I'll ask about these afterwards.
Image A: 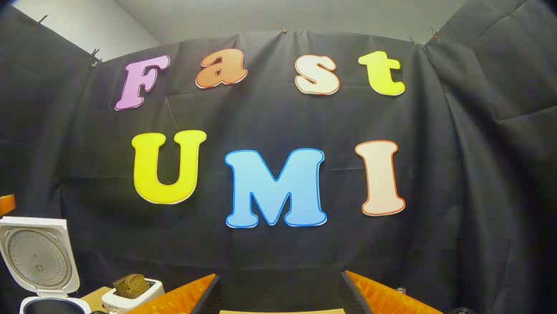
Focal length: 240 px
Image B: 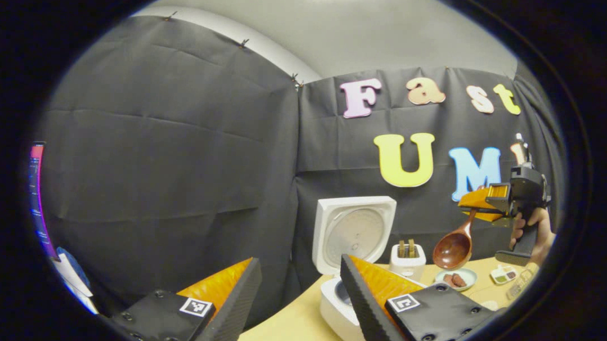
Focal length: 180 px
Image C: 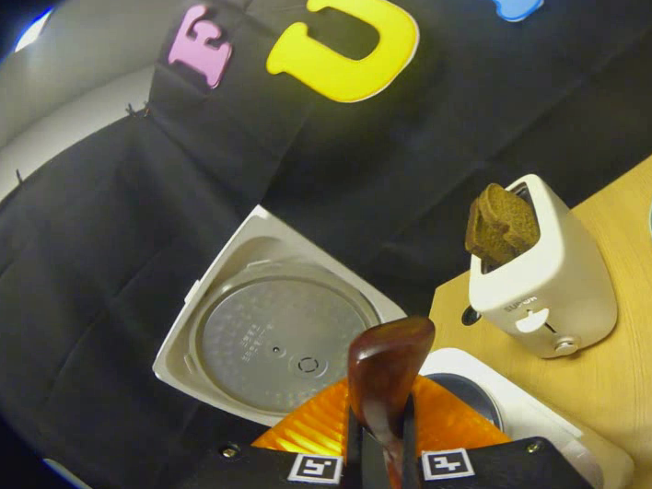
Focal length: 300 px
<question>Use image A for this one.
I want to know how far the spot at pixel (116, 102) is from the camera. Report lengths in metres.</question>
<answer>0.836</answer>
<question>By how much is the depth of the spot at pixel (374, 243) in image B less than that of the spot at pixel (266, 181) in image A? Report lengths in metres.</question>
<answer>0.266</answer>
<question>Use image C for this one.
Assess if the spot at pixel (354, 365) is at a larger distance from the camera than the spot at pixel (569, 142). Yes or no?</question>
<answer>no</answer>
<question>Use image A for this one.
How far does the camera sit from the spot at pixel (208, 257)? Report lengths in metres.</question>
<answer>0.708</answer>
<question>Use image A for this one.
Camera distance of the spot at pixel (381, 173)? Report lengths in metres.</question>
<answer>0.787</answer>
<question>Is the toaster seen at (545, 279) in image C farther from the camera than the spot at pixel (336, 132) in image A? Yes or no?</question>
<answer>no</answer>
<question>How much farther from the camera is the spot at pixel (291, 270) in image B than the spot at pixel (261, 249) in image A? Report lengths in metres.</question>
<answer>0.428</answer>
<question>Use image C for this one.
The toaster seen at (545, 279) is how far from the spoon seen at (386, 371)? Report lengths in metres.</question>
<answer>0.211</answer>
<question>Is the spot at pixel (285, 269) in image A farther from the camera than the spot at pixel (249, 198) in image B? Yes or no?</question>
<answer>no</answer>
